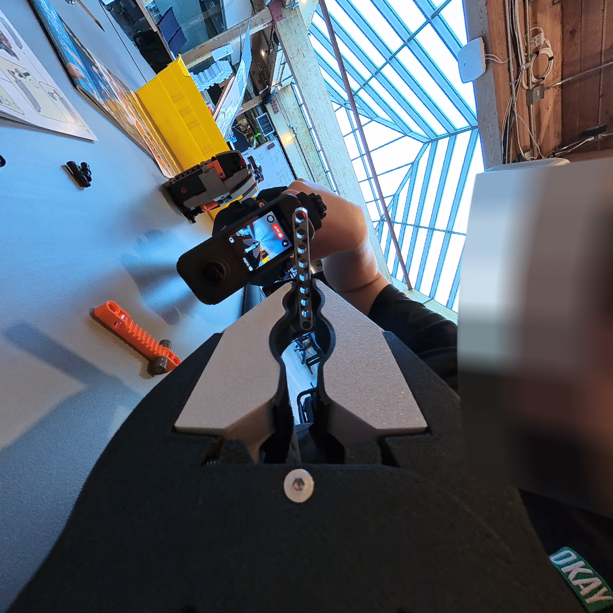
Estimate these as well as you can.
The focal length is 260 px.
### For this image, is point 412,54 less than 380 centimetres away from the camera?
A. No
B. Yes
A.

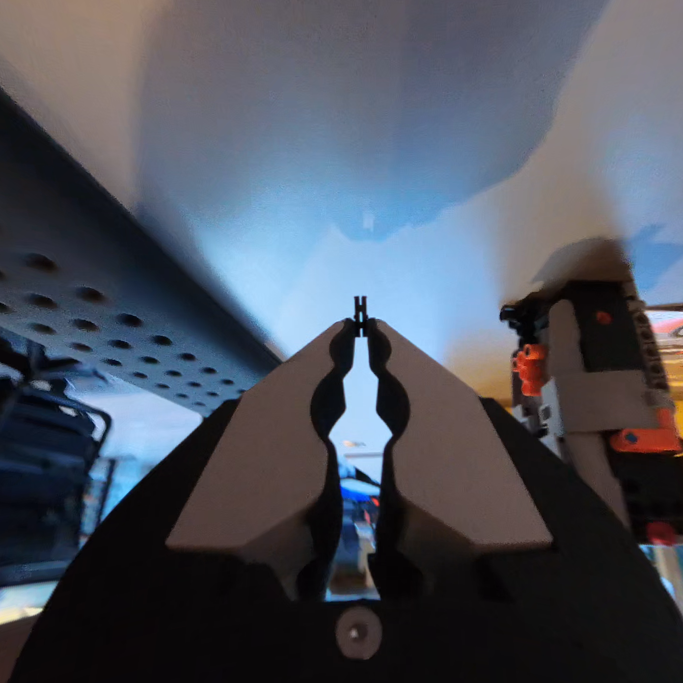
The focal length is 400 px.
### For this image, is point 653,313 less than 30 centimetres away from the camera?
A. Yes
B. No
A.

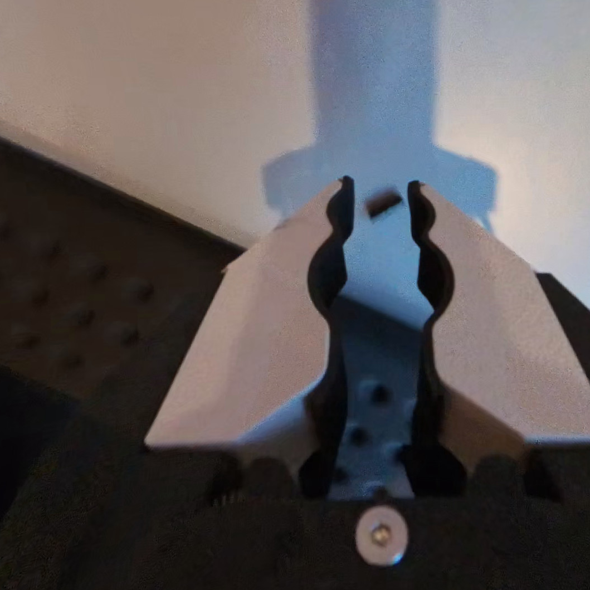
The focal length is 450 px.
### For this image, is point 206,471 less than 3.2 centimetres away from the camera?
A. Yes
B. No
B.

